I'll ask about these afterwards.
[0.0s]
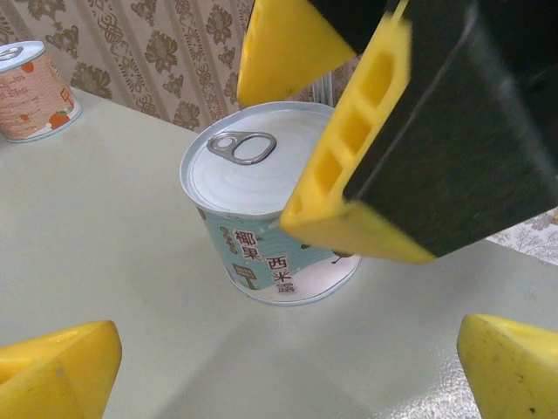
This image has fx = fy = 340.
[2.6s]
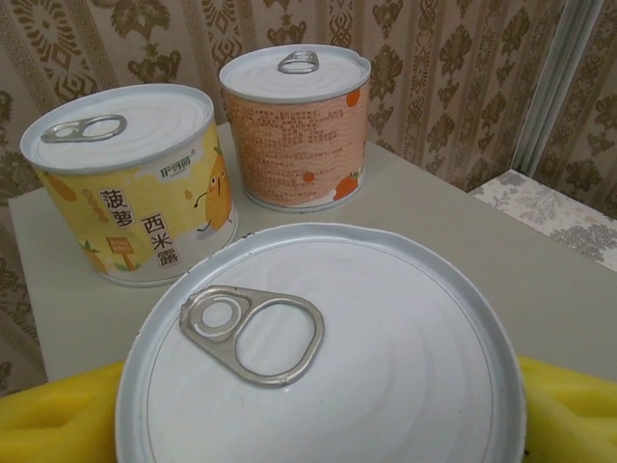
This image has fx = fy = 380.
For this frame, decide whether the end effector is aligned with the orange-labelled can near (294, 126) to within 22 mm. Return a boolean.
False

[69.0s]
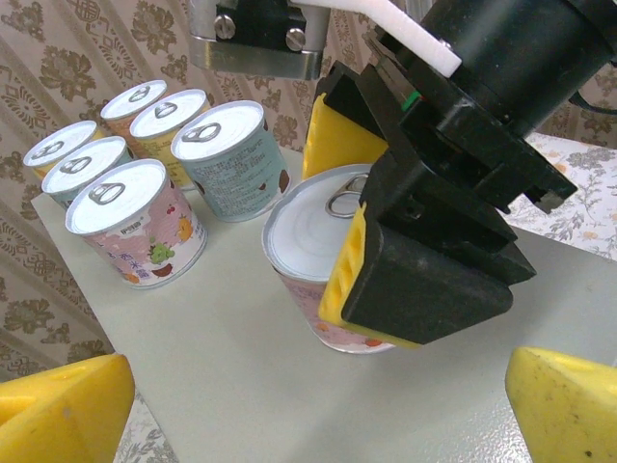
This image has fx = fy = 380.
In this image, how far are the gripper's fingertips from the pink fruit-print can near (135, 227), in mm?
187 mm

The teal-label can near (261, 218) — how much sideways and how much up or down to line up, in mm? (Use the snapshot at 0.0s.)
9 mm left, then 17 mm up

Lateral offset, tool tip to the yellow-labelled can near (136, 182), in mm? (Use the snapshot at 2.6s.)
65 mm left

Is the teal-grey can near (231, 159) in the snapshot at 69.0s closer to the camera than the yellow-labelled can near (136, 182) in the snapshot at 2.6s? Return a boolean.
False

